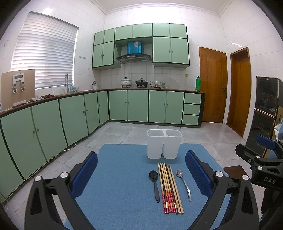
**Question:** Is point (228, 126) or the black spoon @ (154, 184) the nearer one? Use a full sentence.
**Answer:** Weighing point (228, 126) against the black spoon @ (154, 184) for camera distance, the nearer is the black spoon @ (154, 184).

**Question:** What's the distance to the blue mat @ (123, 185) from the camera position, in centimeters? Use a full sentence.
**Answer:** The distance from the camera to the blue mat @ (123, 185) comes out to 32.5 cm.

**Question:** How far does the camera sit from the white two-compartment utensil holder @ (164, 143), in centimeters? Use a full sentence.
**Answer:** The white two-compartment utensil holder @ (164, 143) appears at a camera distance of 45.4 cm.

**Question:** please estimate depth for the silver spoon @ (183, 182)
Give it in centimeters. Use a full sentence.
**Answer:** The distance from the camera to the silver spoon @ (183, 182) comes out to 32.9 cm.

